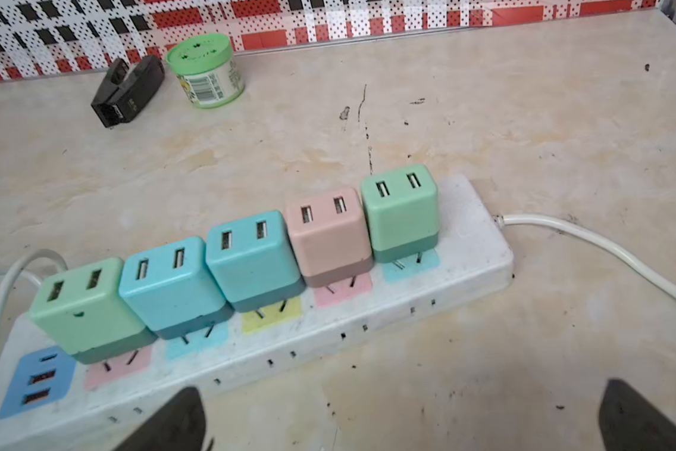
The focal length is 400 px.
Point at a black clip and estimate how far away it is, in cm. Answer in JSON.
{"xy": [125, 90], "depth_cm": 44.1}
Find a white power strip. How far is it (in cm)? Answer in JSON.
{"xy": [78, 403], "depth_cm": 20.4}
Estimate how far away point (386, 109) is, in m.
0.407
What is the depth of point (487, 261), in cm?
23.4
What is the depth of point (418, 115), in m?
0.394
